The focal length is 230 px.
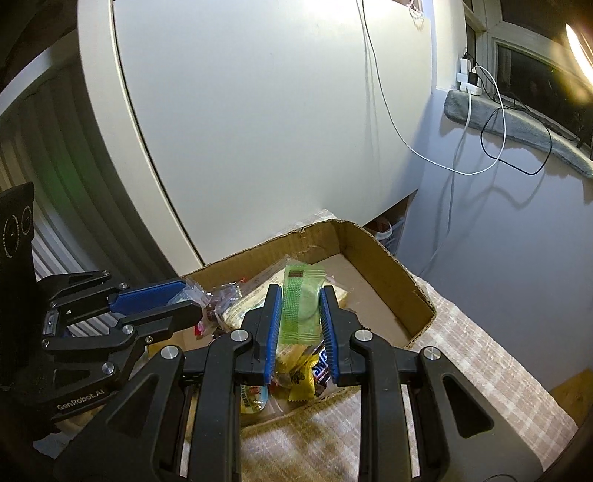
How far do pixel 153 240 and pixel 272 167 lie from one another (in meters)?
0.19

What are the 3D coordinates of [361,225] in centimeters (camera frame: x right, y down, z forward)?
(15.4, -2.1, 54.0)

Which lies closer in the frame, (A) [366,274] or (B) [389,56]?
(A) [366,274]

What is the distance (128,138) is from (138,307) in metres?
0.17

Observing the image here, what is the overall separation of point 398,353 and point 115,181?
42.3 cm

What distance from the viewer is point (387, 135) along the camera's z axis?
42.1 cm

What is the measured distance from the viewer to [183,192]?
0.25 meters

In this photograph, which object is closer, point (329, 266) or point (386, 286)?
point (386, 286)

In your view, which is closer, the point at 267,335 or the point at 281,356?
the point at 267,335

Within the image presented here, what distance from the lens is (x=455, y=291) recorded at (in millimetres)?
651

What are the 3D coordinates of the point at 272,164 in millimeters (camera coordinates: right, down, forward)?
(-35, -99, 309)

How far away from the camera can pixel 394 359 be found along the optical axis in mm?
64

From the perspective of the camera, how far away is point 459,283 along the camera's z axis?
623 mm

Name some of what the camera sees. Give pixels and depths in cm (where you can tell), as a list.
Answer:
- white cable (469, 113)
- chocolate bar (321, 369): 18.7 cm
- yellow wrapper (302, 378): 17.1 cm
- green packet (301, 300): 12.1 cm
- box (389, 274): 22.9 cm
- clear packet (193, 293)

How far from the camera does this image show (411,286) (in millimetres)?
199

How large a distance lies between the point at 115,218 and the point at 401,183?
0.66 meters

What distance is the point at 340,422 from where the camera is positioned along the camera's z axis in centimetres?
15.9

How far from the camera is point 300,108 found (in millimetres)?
283
